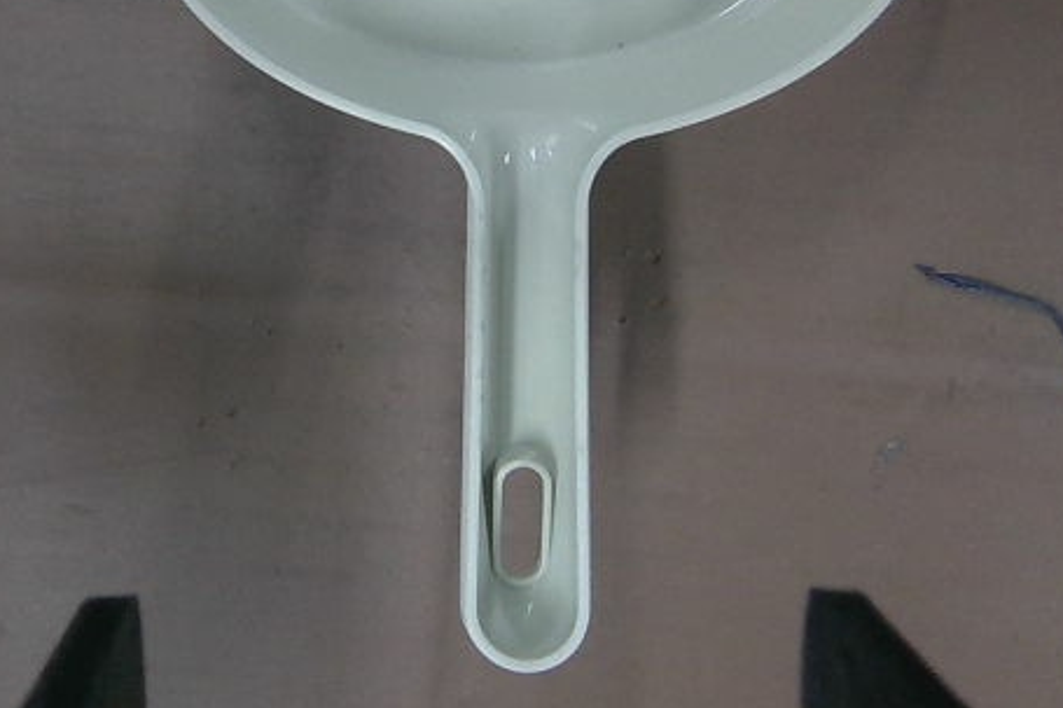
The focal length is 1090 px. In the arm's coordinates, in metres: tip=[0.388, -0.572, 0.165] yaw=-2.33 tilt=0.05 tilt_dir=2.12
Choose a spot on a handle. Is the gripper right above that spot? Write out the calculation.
Handle: pixel (526, 440)
Where the gripper would land: (435, 320)
Gap right in the picture ≈ 0.020 m
Gap up in the picture ≈ -0.010 m
Picture right, in the arm's axes = (cos(yaw), sin(yaw)) = (cos(-2.33), sin(-2.33)) = (-0.688, -0.725)
Picture up, in the arm's axes = (-sin(yaw), cos(yaw)) = (0.725, -0.688)
Move = gap right * picture right + gap up * picture up = 0.020 * (-0.688, -0.725) + (-0.010) * (0.725, -0.688) = (-0.021, -0.008) m
Target = tip + move = (0.388, -0.572) + (-0.021, -0.008) = (0.367, -0.580) m
Length of the move = sqrt((-0.021)^2 + (-0.008)^2) = 0.022 m
Lined up (within 0.02 m)? 0.022 >= 0.02, so no
